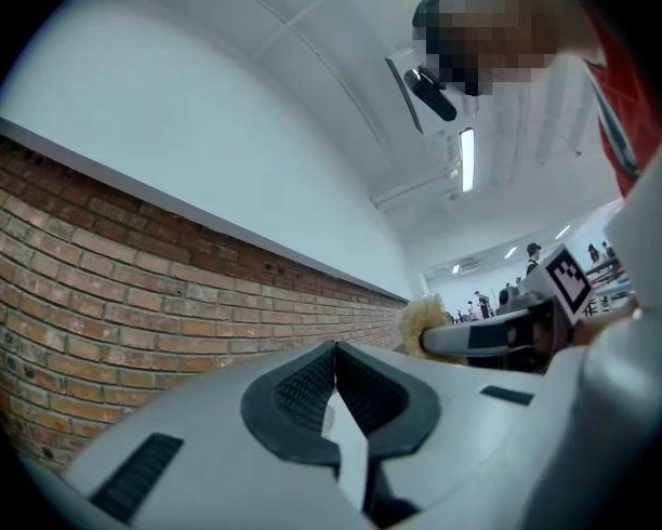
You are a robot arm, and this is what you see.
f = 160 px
<question>Range to the surface at (481, 283)? No need to be exact. Spell it out.</question>
<answer>Twelve feet</answer>
<question>Range to the surface at (376, 198)? No need to be exact. Spell it out.</question>
<answer>Eight feet</answer>
<question>Range to the surface at (446, 199)? No need to be exact. Spell it out.</question>
<answer>Eight feet</answer>
